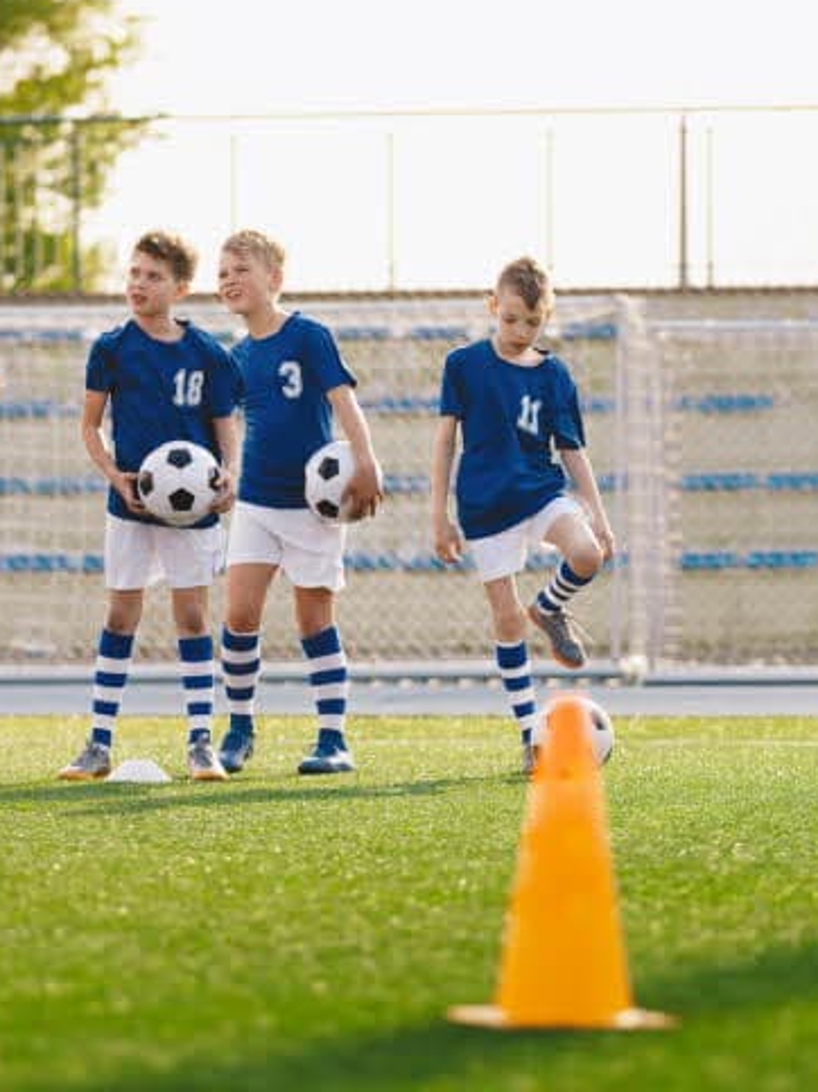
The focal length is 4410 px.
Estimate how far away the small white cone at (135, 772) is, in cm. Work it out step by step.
Edge pixels: (107, 777), (171, 776)
True size ≈ 18.9 cm
Apparent size = √((171 − 107)² + (777 − 776)²) = 64 px
Distance from the camera = focal length × true size ÷ apparent size = 4410 × 18.9 ÷ 64 = 1302.3 cm
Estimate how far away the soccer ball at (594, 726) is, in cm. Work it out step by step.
Edge pixels: (540, 711), (616, 739)
True size ≈ 23.7 cm
Apparent size = √((616 − 540)² + (739 − 711)²) = 81 px
Distance from the camera = focal length × true size ÷ apparent size = 4410 × 23.7 ÷ 81 = 1290.3 cm
